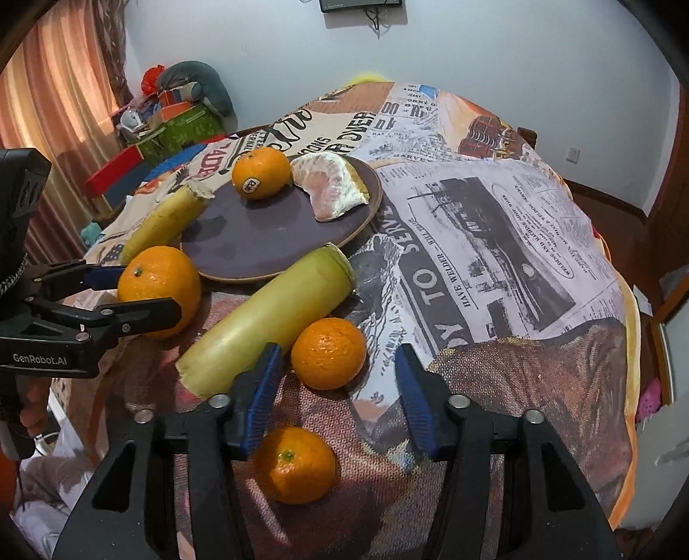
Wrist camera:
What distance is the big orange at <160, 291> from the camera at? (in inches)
About 5.4 in.

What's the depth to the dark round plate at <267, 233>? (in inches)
About 8.9 in.

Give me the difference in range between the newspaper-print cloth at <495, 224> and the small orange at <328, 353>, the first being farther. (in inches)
About 3.5 in.

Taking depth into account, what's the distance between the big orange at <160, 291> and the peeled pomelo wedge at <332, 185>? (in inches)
About 6.4 in.

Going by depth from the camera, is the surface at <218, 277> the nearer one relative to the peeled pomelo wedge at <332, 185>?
Yes.

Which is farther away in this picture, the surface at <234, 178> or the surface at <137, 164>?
The surface at <137, 164>.

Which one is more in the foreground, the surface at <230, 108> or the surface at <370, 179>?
The surface at <370, 179>.

